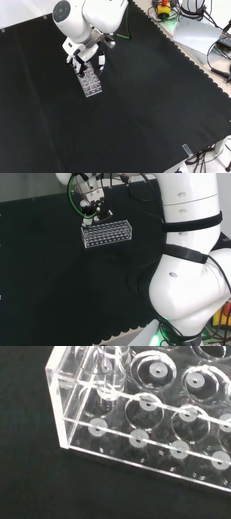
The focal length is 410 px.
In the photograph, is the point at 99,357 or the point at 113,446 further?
the point at 113,446

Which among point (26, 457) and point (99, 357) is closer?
point (99, 357)

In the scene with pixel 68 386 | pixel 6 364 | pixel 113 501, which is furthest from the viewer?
pixel 6 364

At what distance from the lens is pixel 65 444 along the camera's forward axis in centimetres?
23.2

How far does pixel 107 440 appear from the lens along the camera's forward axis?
0.768ft

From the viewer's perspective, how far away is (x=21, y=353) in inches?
10.23

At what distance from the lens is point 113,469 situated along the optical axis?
0.229 m

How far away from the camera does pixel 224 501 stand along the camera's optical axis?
0.731 feet

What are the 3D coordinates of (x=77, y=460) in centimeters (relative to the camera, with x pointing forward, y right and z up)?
(23.0, -2.1, -1.6)

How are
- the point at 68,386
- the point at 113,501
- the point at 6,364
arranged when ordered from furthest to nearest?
the point at 6,364 > the point at 113,501 > the point at 68,386

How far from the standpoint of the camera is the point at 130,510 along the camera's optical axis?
0.219 meters

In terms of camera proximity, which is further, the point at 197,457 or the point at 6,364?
the point at 6,364

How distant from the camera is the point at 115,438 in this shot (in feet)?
0.770

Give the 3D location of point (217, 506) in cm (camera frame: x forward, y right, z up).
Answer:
(22.2, 5.6, -4.1)

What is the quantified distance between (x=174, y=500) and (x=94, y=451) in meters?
0.052

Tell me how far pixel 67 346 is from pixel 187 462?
9.8 centimetres

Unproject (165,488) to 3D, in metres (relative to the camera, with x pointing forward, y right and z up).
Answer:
(0.225, 0.028, -0.031)

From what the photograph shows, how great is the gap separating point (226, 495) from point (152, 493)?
4.2 centimetres

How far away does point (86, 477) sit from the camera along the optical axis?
0.226 m

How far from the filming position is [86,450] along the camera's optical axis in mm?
232

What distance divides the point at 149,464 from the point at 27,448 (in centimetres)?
6.9

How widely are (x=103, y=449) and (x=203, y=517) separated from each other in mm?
67

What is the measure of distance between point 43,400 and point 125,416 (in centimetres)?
5.1
